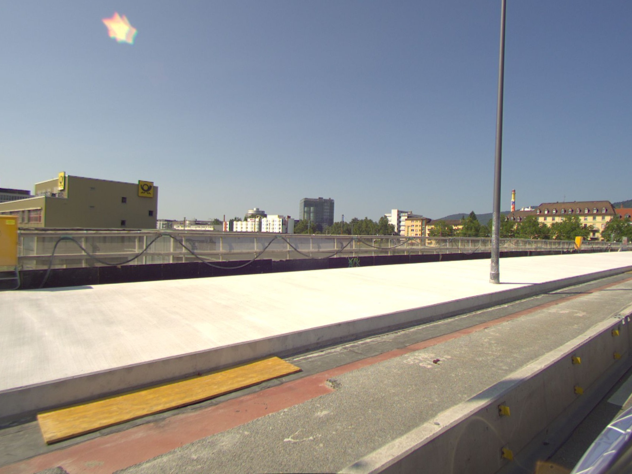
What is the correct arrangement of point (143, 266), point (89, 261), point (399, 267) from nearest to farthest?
point (89, 261), point (143, 266), point (399, 267)

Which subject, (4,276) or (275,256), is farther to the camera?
(275,256)

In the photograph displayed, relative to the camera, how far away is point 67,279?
8.59 m

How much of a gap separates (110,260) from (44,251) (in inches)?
52.6

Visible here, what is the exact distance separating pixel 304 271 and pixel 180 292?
4665 mm

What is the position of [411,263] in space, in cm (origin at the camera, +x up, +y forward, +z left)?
(-103, 1577, -381)

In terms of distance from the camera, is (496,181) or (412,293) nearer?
(412,293)

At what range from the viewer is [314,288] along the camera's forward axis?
345 inches

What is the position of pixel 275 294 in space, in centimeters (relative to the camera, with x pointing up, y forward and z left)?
(-112, 791, 81)

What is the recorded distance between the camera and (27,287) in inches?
319

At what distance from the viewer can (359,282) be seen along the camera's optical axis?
1004 centimetres

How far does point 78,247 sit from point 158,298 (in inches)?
122

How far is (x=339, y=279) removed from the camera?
34.6 feet

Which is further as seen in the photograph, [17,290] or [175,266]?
[175,266]

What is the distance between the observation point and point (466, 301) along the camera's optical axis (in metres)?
8.40

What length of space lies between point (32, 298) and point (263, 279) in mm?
4838

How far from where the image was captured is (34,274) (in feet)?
26.8

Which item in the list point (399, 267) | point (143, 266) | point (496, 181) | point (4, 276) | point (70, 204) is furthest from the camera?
point (70, 204)

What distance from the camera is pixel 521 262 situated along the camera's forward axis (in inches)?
740

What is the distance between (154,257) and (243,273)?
105 inches

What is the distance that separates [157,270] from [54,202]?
8152 centimetres

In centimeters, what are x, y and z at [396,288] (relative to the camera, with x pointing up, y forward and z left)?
(-115, 925, -188)

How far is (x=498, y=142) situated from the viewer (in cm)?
1100
